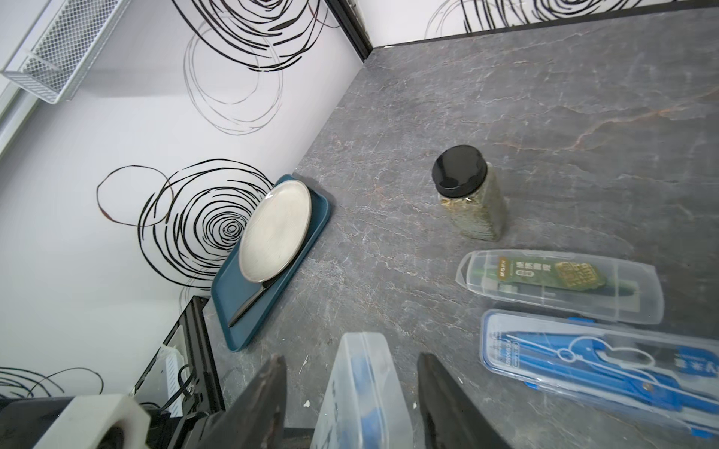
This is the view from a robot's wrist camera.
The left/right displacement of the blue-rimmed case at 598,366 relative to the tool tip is 17.4 cm right.
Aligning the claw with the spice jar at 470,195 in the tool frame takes 9.7 cm right and 1.5 cm up.
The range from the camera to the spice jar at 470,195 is 20.8 cm.
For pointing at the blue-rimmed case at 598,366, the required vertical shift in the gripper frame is down.
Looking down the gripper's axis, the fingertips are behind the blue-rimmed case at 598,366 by 5.6 cm.
